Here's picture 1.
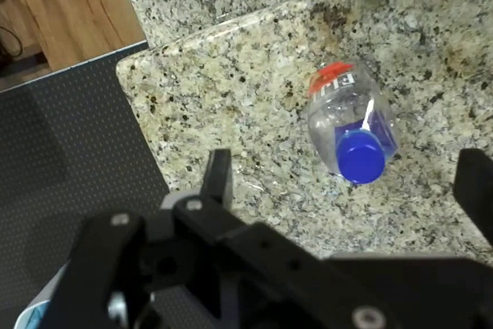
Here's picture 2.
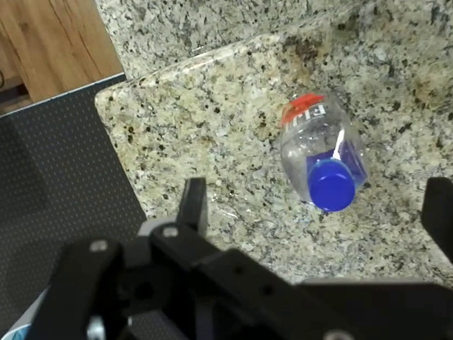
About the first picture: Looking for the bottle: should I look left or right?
right
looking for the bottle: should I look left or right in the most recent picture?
right
